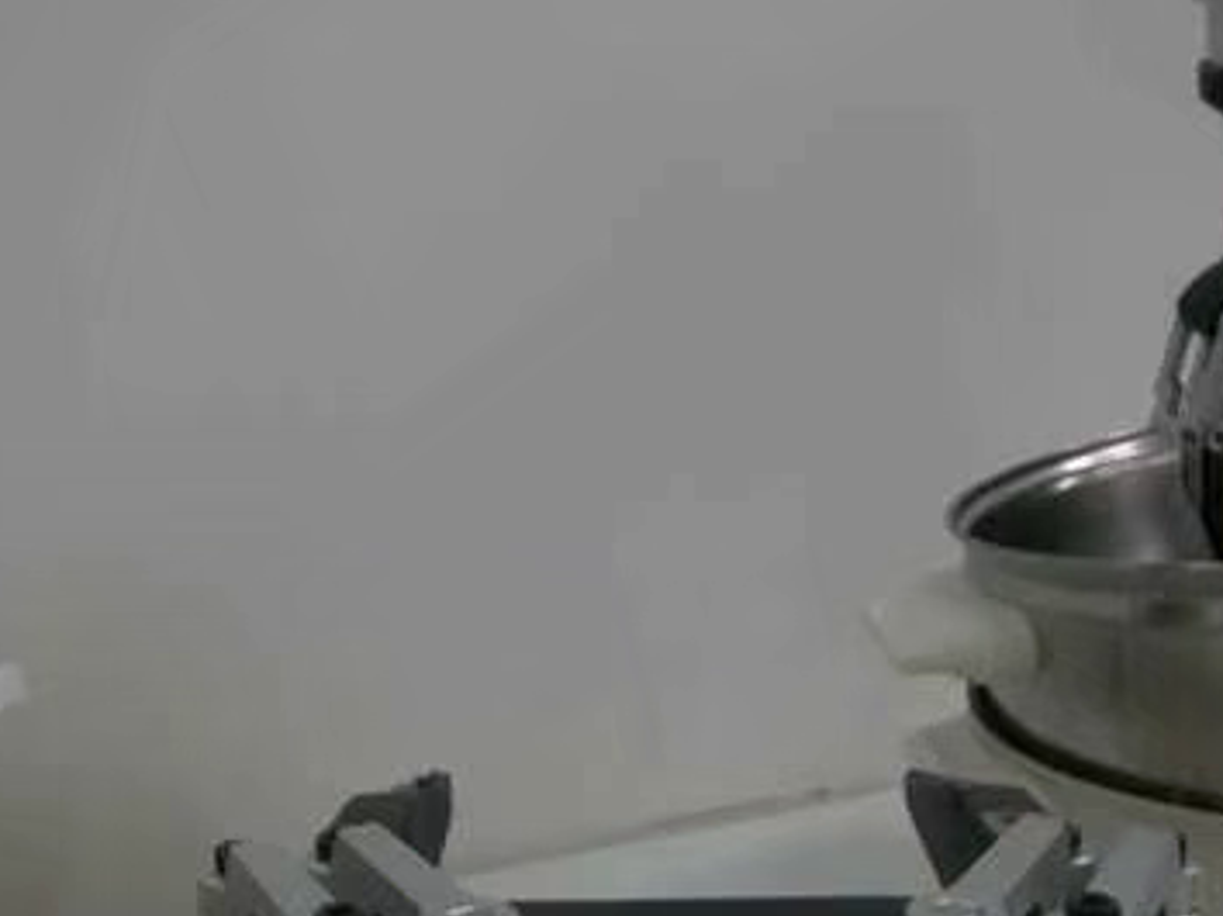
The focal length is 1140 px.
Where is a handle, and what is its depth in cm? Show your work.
Location: (944, 630)
Edge pixels: (872, 625), (1031, 625)
Span in the image = 1031 − 872 = 159 px
Real span ≈ 5.6 cm
Distance from the camera = focal length × real span / span in the image = 1140 × 5.6 / 159 = 40.2 cm
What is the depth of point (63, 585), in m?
0.726
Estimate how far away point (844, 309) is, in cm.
68.9
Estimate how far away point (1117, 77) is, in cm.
66.4
